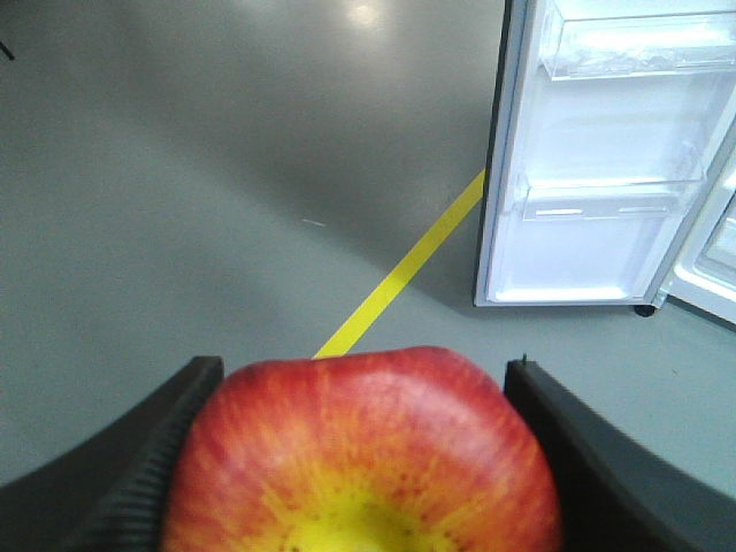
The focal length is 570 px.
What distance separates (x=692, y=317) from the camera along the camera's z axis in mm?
1285

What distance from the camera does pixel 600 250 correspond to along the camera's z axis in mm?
1127

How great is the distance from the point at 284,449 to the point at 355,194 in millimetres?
1561

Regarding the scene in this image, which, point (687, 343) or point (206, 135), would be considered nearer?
point (687, 343)

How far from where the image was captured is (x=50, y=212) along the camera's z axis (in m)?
1.693

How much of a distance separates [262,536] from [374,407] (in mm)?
25

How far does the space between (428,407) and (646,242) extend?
114.6 cm

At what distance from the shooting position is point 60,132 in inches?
77.14

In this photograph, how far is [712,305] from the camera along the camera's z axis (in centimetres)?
124.9

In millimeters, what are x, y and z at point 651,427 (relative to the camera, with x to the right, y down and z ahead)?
(561, 339, 1133)

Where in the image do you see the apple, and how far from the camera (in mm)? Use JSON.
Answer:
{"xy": [361, 459], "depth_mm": 90}

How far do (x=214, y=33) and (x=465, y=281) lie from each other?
1.587 metres

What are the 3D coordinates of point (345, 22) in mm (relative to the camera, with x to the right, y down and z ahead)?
(-88, -936, 2285)

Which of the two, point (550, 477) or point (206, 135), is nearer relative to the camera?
point (550, 477)

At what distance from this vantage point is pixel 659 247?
3.647 ft

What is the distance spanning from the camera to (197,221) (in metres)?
1.616

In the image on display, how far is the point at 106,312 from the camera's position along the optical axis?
1.434 metres

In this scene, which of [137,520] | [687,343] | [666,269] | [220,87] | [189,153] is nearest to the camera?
[137,520]
